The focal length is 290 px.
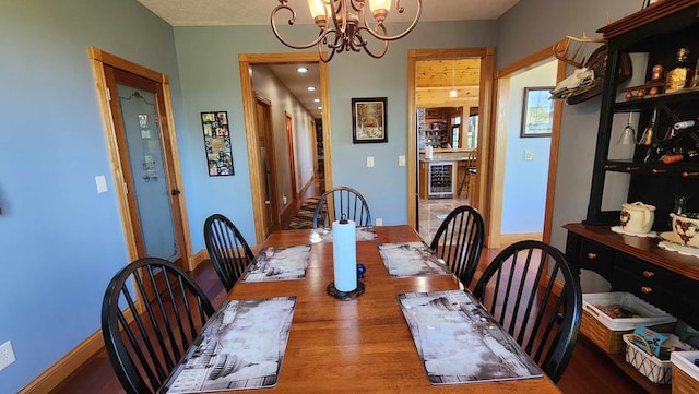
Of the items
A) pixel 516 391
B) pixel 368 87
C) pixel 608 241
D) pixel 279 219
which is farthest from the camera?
pixel 279 219

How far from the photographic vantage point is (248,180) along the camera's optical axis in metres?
3.32

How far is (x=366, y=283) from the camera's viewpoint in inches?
48.9

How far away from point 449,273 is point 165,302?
240cm

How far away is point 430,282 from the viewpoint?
1.24 meters

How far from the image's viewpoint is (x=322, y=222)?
3877 mm

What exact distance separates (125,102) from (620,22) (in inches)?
131

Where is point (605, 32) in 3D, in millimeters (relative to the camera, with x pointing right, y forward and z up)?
(1418, 1624, 913)

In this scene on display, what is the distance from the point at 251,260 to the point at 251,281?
29 cm

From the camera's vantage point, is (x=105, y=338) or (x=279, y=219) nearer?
(x=105, y=338)

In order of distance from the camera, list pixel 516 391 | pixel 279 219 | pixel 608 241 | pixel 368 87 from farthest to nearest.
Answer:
pixel 279 219
pixel 368 87
pixel 608 241
pixel 516 391

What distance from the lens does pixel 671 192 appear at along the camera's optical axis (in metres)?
1.60

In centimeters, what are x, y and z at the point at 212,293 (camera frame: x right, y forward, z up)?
(-125, 267, -88)

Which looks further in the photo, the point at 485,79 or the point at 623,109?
the point at 485,79

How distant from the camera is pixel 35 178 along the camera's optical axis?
1622mm

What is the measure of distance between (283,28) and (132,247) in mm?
2478

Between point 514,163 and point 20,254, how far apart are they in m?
4.10

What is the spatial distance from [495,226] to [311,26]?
9.94ft

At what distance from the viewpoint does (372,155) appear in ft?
10.9

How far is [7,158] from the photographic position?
149cm

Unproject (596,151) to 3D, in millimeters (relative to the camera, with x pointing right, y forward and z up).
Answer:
(1463, 1735, 271)

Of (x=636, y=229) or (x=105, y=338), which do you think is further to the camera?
(x=636, y=229)

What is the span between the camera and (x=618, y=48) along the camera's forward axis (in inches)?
62.8
